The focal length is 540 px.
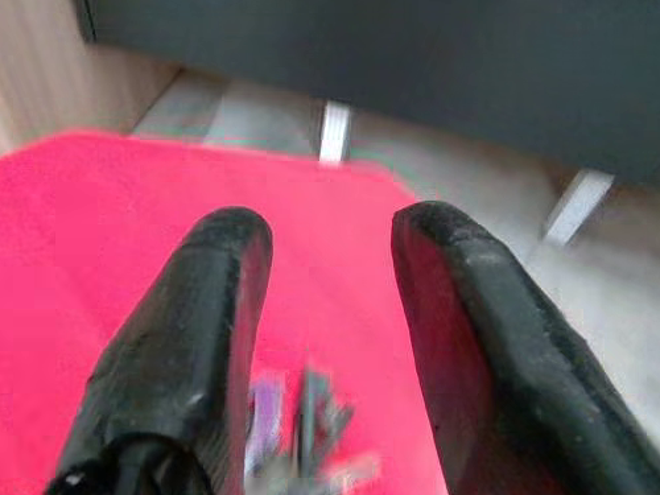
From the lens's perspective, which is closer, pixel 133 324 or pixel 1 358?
pixel 133 324

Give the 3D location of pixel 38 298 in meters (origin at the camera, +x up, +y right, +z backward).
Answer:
(-0.027, -0.150, -0.268)

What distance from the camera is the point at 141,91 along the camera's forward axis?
3.120 ft

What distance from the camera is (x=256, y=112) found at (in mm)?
1064

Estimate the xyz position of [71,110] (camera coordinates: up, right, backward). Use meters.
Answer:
(0.208, -0.391, -0.785)

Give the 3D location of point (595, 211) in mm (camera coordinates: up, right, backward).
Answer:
(65, 479, -977)

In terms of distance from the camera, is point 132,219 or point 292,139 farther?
point 292,139

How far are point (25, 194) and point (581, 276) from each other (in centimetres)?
82.6

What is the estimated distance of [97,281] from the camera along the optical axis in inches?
10.97

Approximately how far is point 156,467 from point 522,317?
0.147ft

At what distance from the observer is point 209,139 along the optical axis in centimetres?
100.1

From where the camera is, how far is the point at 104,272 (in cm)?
28.3

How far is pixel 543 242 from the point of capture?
0.918 meters

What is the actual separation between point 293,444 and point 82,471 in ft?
0.534

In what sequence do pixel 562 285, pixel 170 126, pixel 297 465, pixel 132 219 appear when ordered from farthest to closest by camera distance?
pixel 170 126 → pixel 562 285 → pixel 132 219 → pixel 297 465

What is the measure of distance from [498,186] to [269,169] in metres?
0.737

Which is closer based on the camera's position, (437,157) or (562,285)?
(562,285)

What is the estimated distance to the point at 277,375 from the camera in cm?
24.3

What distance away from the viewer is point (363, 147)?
1.020 metres

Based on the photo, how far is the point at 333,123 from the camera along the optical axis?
86.7 centimetres

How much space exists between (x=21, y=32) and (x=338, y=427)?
67.6 centimetres

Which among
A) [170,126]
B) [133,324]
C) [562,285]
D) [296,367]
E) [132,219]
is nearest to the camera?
[133,324]

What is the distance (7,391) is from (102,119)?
724mm
